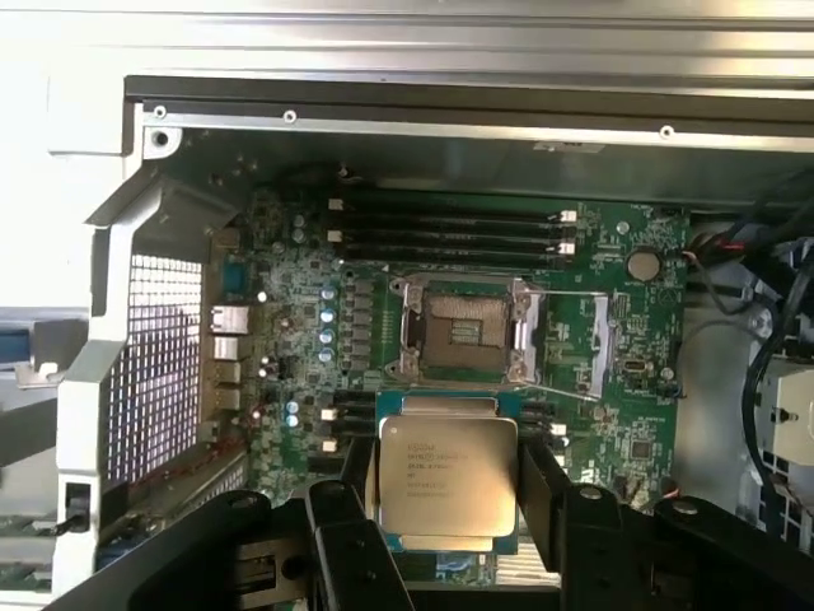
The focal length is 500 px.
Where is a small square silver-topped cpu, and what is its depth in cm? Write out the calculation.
Pixel: (448, 470)
Endpoints: (446, 535), (449, 416)
Size in the image = √((449 - 446)² + (535 - 416)²) = 119 px
Physical size ≈ 3.2 cm
Distance = focal length × physical size / size in the image = 500 × 3.2 / 119 = 13.4 cm
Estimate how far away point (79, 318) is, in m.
0.364
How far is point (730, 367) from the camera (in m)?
0.339
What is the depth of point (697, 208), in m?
0.327
